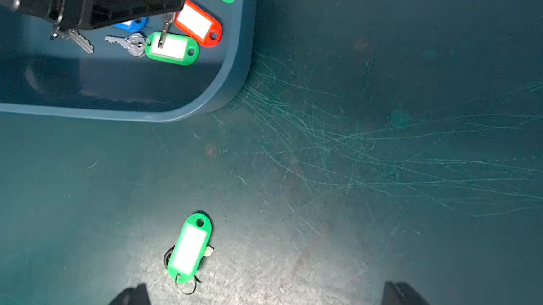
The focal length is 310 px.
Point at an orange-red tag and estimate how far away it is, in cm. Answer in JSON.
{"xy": [199, 25], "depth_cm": 25.0}
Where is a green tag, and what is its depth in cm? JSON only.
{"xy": [190, 248], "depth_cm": 24.0}
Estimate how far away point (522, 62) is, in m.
0.199
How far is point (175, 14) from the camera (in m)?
0.255
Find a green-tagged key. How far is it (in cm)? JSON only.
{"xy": [181, 48], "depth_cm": 25.3}
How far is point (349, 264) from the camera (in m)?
0.218
